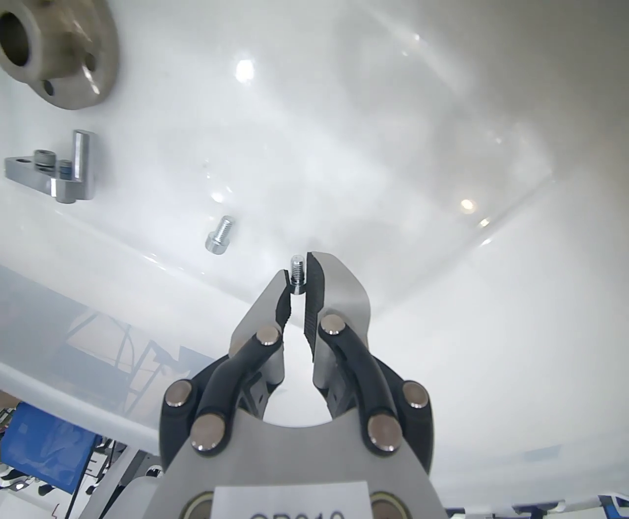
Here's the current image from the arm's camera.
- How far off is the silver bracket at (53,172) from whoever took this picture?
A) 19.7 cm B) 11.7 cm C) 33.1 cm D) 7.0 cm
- B
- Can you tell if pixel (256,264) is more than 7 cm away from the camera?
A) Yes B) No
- A
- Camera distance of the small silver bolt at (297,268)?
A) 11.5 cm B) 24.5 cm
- A
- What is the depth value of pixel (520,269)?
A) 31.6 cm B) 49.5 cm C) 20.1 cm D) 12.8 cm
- D
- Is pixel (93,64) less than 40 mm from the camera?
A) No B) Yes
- A
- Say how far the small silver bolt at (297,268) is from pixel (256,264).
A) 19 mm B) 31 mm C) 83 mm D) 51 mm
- D
